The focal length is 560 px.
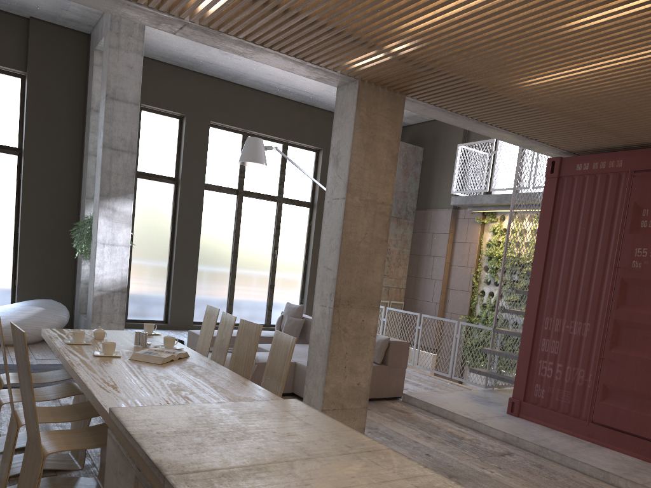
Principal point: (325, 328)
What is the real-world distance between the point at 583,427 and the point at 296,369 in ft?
10.9

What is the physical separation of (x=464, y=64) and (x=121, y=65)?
20.3 ft

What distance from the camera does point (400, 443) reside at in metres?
5.57

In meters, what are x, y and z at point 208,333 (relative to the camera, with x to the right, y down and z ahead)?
(-1.06, 0.05, 5.07)

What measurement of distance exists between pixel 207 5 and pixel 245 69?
744cm

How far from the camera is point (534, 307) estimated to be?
664cm

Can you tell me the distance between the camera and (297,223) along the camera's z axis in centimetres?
1287

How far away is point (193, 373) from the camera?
12.0ft

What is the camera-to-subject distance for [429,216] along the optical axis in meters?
12.4

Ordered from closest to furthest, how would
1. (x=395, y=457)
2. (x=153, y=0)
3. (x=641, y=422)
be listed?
1. (x=395, y=457)
2. (x=153, y=0)
3. (x=641, y=422)

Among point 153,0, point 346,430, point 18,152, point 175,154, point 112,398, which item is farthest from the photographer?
point 175,154

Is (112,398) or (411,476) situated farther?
(112,398)

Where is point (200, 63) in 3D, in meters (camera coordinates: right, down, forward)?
(-2.33, -4.94, 10.40)

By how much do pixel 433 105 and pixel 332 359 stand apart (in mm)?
2543

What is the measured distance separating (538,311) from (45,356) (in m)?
6.50

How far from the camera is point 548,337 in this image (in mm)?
6495

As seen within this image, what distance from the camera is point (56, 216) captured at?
969 cm

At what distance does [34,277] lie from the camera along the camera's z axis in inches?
380

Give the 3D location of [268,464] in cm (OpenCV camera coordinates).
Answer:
(-22, 52, 211)

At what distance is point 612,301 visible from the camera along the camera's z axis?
583cm

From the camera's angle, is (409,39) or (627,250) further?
(627,250)

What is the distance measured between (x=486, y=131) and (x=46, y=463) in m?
5.16

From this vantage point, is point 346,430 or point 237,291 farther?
point 237,291
